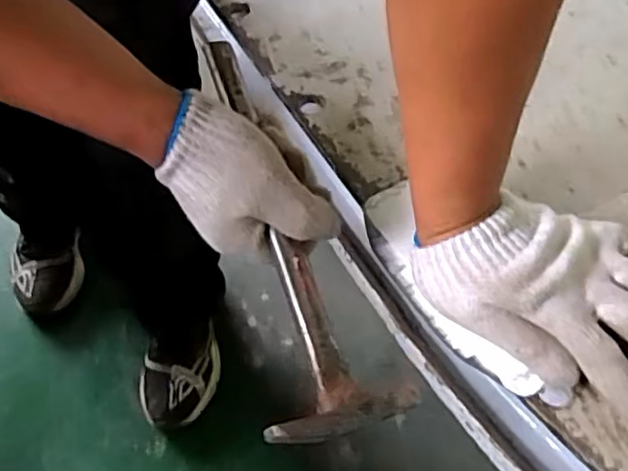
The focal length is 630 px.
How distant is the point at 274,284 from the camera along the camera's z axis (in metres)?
1.05

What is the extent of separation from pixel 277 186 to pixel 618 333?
0.23 metres

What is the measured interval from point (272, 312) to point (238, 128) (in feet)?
2.18

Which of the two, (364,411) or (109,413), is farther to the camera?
(109,413)

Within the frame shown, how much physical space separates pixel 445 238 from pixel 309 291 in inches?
3.68

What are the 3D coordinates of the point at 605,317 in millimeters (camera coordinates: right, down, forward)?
(179, 50, 388)

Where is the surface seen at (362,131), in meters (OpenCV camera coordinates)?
(0.040, -0.087, 0.528)

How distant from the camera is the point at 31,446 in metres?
0.91

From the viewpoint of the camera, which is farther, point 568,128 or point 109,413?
point 109,413

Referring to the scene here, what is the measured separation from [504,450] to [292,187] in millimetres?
256

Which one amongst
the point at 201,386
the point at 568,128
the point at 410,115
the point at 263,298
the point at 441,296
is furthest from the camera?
the point at 263,298

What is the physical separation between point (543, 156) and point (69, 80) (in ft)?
1.16

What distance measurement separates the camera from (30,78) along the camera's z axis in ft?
1.20

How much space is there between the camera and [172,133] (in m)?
0.40

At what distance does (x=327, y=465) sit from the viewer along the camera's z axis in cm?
89.0

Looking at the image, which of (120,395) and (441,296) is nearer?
(441,296)

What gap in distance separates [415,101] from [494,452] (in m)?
0.28

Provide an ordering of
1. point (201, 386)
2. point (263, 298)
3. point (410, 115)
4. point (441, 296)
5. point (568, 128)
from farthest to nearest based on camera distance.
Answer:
point (263, 298) → point (201, 386) → point (568, 128) → point (441, 296) → point (410, 115)

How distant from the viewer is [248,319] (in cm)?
102.0

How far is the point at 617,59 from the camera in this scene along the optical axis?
0.59 meters

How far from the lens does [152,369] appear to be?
92.1 cm

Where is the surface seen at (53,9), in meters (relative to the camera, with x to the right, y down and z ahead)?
(-0.153, -0.133, 0.373)

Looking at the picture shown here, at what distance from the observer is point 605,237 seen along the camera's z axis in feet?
1.38
